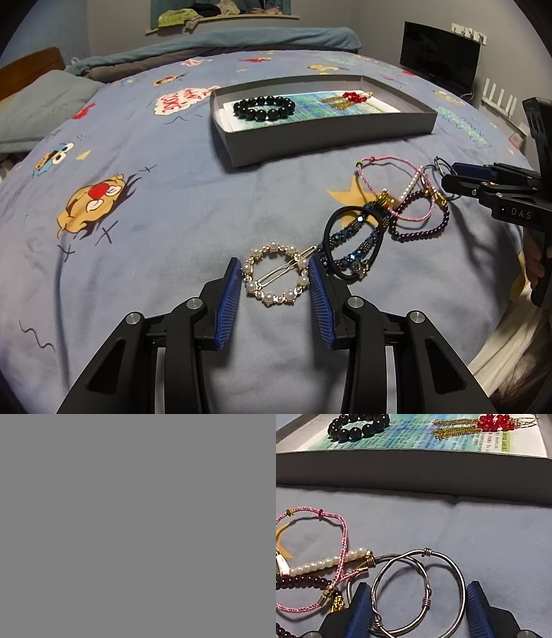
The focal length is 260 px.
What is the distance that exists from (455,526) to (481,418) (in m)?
0.178

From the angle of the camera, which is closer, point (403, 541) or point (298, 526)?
point (403, 541)

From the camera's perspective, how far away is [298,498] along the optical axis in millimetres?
205

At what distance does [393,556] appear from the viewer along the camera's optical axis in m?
0.146

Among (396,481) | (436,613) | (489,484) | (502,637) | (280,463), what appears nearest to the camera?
(502,637)

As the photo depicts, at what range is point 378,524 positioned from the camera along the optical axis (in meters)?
0.168

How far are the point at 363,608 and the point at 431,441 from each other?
0.634 ft

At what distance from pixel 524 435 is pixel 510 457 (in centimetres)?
12.4

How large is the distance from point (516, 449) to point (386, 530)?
14.6 cm

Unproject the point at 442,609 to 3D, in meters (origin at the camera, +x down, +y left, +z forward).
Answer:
(0.041, -0.014, 0.121)

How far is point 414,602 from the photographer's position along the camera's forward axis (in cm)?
12.7

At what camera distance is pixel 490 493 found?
6.53 inches

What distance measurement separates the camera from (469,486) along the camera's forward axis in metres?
0.168

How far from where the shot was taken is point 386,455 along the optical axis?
171mm

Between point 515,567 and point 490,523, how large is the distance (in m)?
0.035

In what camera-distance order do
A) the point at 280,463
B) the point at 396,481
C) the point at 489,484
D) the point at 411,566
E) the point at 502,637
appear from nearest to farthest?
the point at 502,637, the point at 411,566, the point at 489,484, the point at 396,481, the point at 280,463

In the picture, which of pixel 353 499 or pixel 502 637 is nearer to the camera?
pixel 502 637

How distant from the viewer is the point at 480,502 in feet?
0.551

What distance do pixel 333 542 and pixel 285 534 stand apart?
0.150 ft

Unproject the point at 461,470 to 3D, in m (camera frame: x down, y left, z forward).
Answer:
(-0.036, -0.030, 0.161)

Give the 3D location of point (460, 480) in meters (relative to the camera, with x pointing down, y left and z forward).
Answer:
(-0.030, -0.031, 0.166)

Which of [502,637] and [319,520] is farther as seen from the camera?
[319,520]

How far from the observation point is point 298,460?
0.650ft
